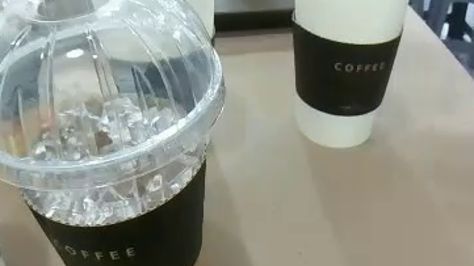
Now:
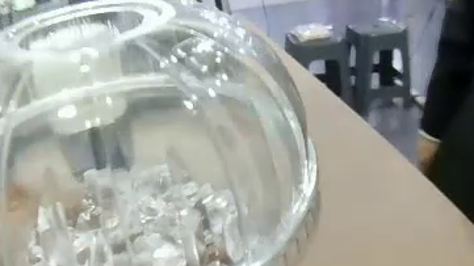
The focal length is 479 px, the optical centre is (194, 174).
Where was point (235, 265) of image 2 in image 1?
moved
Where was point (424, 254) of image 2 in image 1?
out of view
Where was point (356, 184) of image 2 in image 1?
[460, 158]
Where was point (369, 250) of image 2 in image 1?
out of view
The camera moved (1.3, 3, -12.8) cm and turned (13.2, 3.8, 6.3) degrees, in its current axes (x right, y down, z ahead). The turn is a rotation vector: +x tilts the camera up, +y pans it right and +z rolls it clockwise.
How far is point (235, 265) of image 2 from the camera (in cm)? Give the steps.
In image 1: it moved, so can't triangulate
Depth by eye ≈ 9.6 cm
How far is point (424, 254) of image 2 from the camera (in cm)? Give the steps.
In image 1: out of view, so can't triangulate
Depth by eye ≈ 32.8 cm
